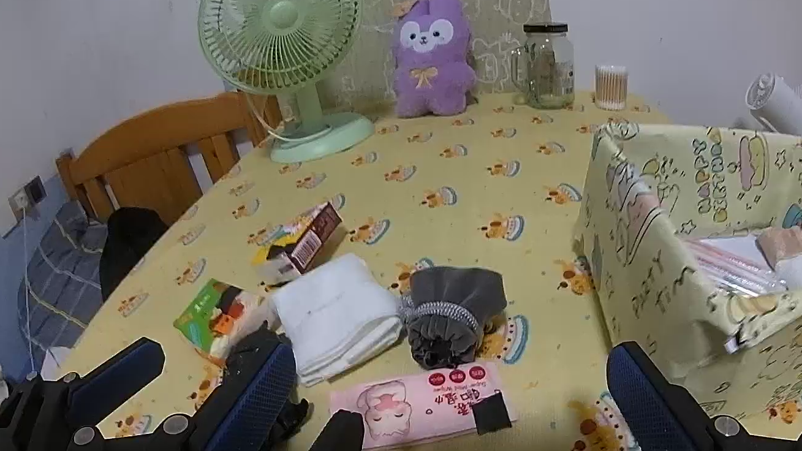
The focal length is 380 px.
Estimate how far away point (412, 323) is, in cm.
19.3
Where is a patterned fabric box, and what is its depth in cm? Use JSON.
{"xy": [649, 257], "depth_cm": 13.2}
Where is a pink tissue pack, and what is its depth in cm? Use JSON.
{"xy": [416, 407], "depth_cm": 17.5}
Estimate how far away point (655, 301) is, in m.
0.126
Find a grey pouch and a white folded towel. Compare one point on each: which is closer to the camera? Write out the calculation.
Grey pouch: at (453, 315), depth: about 18.6 cm
White folded towel: at (337, 318), depth: about 21.1 cm
Compare the depths: 18.6 < 21.1
Closer: grey pouch
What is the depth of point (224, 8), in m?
0.336
